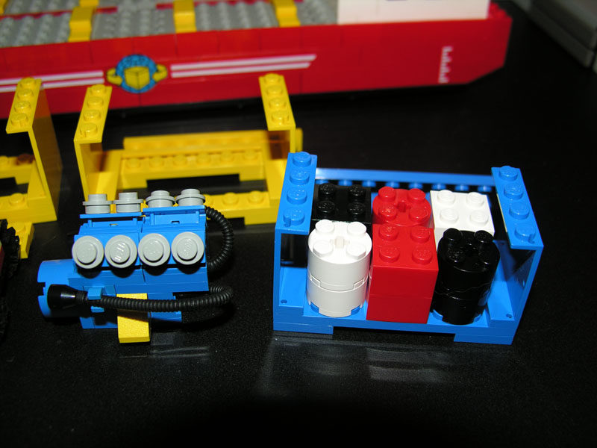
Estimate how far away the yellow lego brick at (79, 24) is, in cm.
25.6
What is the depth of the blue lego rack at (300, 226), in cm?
17.3
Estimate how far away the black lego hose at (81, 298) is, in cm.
16.3
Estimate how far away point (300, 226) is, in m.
0.157
